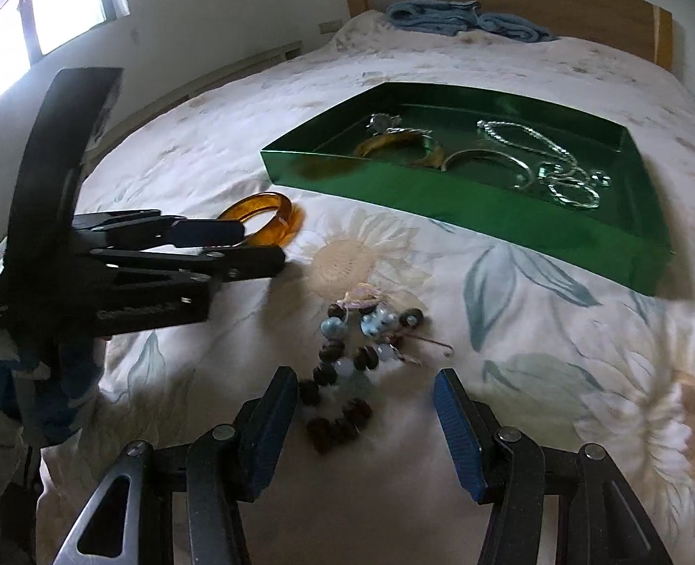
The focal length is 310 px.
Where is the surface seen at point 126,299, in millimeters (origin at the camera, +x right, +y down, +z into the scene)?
(-82, 5, 92)

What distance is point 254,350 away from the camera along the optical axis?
145 mm

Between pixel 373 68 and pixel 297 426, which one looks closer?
pixel 297 426

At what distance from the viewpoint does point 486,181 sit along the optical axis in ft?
0.647

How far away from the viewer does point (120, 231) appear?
14.3cm

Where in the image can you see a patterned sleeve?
[34, 392]

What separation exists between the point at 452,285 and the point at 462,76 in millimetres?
509

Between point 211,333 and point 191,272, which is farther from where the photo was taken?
point 211,333

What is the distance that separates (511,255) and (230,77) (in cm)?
183.5

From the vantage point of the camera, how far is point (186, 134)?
1.703ft

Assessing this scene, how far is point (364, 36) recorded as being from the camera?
1086mm

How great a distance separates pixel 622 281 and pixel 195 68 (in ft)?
5.867

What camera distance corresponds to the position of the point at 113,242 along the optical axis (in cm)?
14.0

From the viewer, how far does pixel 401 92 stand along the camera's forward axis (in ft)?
1.090

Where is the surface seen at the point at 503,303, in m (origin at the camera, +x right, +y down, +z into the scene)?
(0.074, 0.009, 0.133)

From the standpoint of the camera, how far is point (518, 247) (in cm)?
15.3

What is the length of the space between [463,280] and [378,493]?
10.6 centimetres

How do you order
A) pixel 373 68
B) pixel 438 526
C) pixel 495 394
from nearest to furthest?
pixel 438 526
pixel 495 394
pixel 373 68
